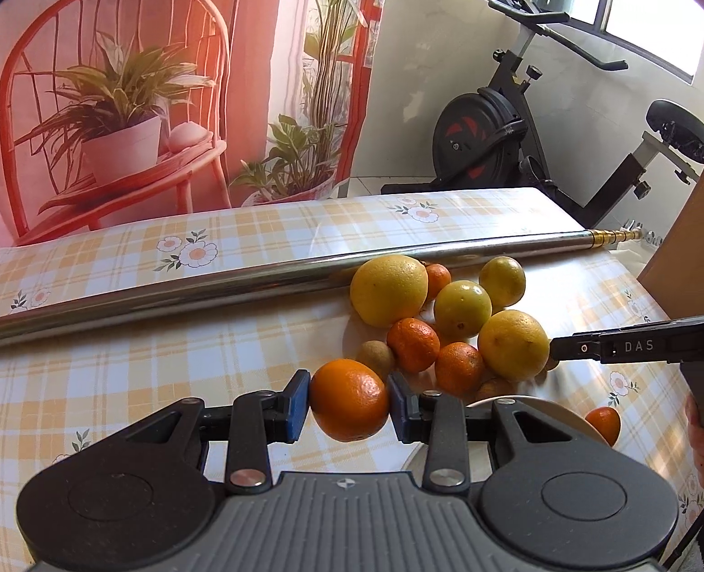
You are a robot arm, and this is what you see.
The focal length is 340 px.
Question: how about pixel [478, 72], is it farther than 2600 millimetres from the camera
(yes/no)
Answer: No

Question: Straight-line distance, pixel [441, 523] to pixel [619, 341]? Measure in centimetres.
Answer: 19.2 centimetres

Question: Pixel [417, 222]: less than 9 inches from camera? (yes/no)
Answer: No

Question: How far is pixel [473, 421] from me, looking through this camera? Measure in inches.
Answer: 3.6 inches

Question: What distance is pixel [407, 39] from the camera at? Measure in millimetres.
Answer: 1073 millimetres

